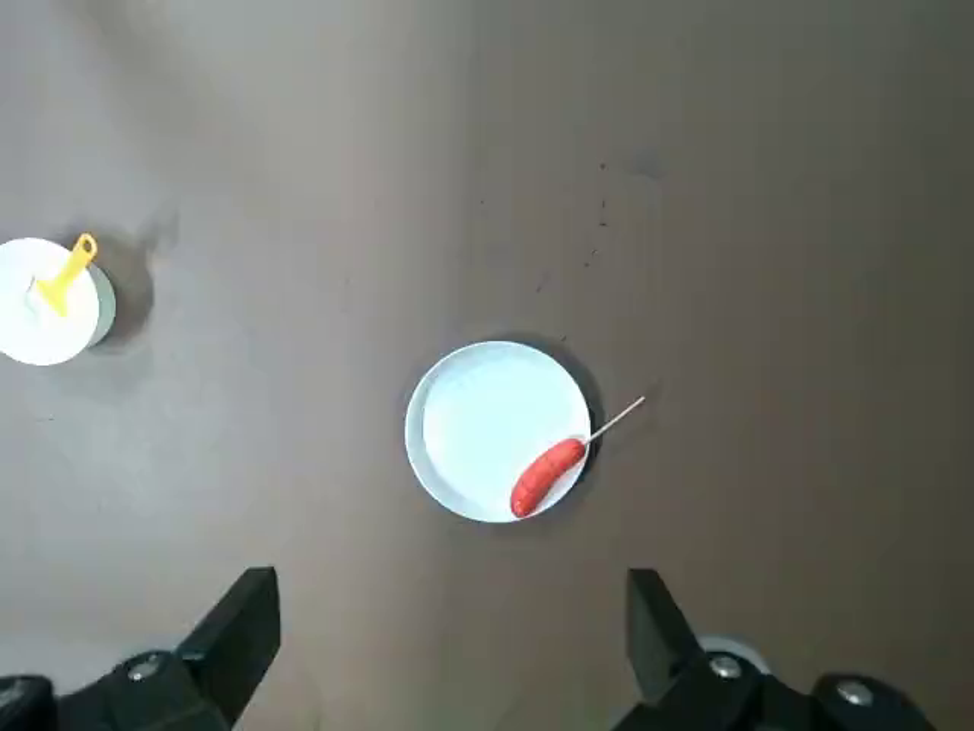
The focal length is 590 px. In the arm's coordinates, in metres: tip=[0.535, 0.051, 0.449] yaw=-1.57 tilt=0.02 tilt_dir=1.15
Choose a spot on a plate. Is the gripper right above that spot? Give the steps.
Plate: pixel (472, 419)
Where the gripper would land: (491, 375)
Gap right in the image ≈ -0.019 m
Gap up in the image ≈ -0.044 m
Image right, in the arm's axes = (cos(yaw), sin(yaw)) = (cos(-1.57), sin(-1.57)) = (0.001, -1.000)
Image up, in the arm's axes = (-sin(yaw), cos(yaw)) = (1.000, 0.001)
Move = gap right × image right + gap up × image up = -0.019 × (0.001, -1.000) + (-0.044) × (1.000, 0.001) = (-0.044, 0.019) m
New position = tip + move = (0.535, 0.051) + (-0.044, 0.019) = (0.491, 0.070) m
Distance to move = √((-0.044)² + 0.019²) = 0.048 m
Lined up (within 0.02 m)? 0.048 ≥ 0.02, so no
